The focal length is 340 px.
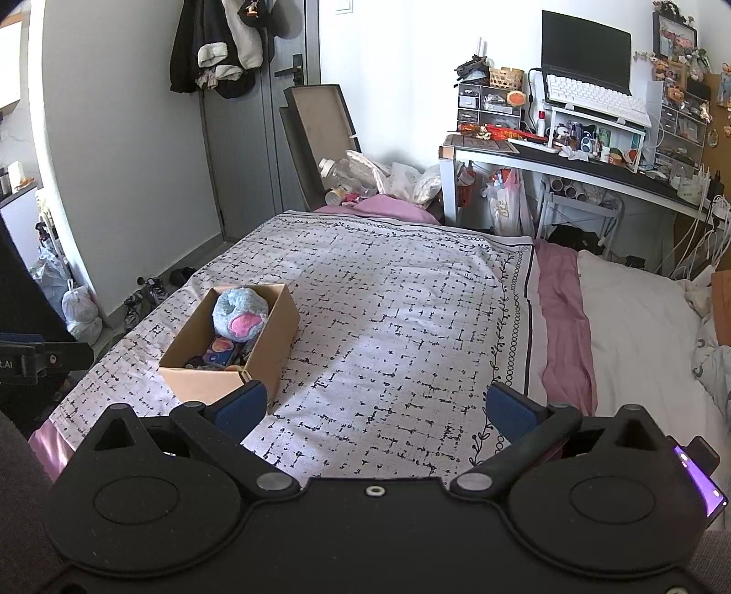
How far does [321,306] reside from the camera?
66.1 cm

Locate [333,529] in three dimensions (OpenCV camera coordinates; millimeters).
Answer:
(-7, 36, 45)

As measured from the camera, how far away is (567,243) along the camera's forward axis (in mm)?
1171

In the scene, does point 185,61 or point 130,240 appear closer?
point 185,61

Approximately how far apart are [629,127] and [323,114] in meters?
1.124

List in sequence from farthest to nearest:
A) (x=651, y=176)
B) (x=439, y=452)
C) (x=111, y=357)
(x=651, y=176) → (x=111, y=357) → (x=439, y=452)

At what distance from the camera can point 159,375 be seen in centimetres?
52.5

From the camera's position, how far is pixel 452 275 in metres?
0.724

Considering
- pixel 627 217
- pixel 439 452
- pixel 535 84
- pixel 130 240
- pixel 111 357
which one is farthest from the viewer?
pixel 130 240

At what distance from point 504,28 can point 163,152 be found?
169.4 cm

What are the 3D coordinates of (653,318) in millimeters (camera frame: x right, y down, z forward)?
(640, 40, 593)

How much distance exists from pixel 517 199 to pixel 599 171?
0.362 meters

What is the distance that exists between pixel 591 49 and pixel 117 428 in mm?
1453

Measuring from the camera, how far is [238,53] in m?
1.133

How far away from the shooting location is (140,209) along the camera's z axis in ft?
4.563

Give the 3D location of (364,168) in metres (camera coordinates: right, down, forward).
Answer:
(-0.037, -0.463, 1.127)

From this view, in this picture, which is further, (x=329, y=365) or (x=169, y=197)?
(x=169, y=197)

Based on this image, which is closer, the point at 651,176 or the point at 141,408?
the point at 141,408

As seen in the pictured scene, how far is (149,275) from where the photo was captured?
1.540 m

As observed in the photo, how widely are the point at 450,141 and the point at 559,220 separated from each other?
0.667 meters

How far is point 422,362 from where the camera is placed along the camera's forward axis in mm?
534

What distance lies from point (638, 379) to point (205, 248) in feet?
6.927

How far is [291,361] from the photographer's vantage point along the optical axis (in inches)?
21.41
